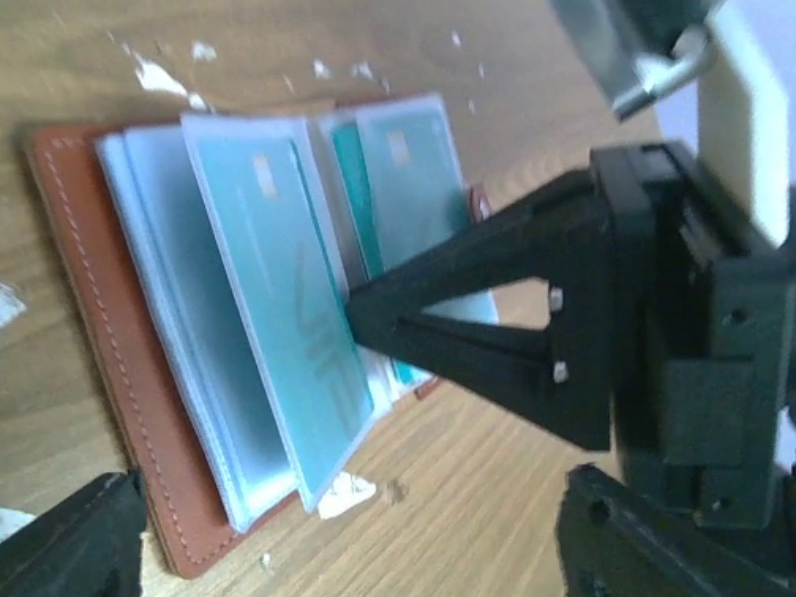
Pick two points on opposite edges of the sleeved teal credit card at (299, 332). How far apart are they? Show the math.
Physical size ≈ 9.5 cm
Edges: (242, 118), (337, 472)
Apparent size = sqrt((337 - 242)^2 + (472 - 118)^2) = 367 px
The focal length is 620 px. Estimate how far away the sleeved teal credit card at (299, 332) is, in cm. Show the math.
Depth = focal length * physical size / apparent size = 620 * 9.5 / 367 = 16.0 cm
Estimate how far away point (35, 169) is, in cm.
13.1
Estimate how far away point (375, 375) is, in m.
0.193
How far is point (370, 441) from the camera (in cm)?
19.7
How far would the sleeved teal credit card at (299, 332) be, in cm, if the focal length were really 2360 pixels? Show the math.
Depth = focal length * physical size / apparent size = 2360 * 9.5 / 367 = 61.1 cm
